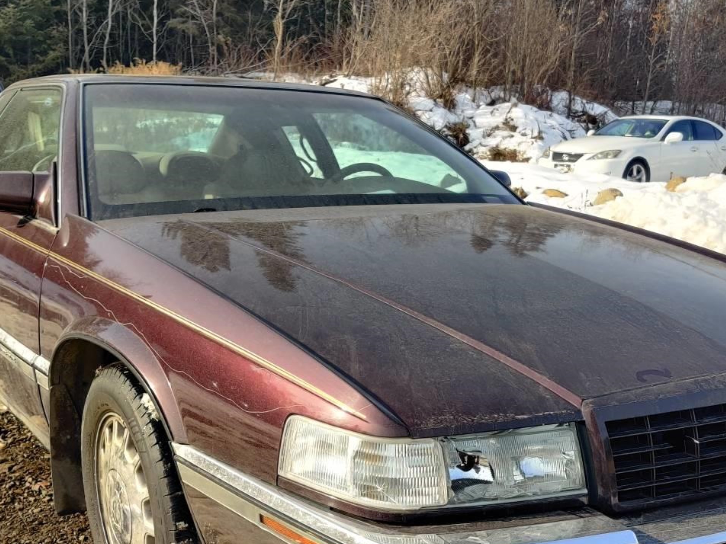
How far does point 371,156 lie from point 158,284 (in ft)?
4.80

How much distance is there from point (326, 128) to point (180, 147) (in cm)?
60

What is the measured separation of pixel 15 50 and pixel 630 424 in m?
34.1

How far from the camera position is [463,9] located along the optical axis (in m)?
20.5

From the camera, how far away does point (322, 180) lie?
3.05 m

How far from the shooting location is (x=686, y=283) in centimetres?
239

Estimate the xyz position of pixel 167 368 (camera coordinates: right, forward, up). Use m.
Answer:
(-0.44, 1.94, -0.22)

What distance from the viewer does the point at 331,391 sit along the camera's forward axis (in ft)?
5.25

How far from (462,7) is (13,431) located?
1849cm

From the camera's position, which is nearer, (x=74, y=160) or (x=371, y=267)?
(x=371, y=267)

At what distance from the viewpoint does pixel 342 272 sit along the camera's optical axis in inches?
84.0

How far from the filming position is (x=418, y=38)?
18.9 m

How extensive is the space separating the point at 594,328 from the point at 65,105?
1986 millimetres

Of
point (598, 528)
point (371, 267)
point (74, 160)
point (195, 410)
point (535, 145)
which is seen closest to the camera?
point (598, 528)

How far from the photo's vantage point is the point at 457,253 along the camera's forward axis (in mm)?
2415

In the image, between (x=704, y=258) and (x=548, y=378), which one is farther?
(x=704, y=258)

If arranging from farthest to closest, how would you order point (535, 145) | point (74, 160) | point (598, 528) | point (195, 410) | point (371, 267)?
point (535, 145)
point (74, 160)
point (371, 267)
point (195, 410)
point (598, 528)

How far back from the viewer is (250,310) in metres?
1.87

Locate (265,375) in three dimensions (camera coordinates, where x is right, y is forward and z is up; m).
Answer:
(-0.19, 1.70, -0.21)

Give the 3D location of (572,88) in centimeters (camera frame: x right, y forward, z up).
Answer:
(576, 2315, 501)

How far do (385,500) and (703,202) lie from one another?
562cm

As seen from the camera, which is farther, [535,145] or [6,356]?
[535,145]

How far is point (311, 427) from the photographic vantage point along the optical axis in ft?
5.29
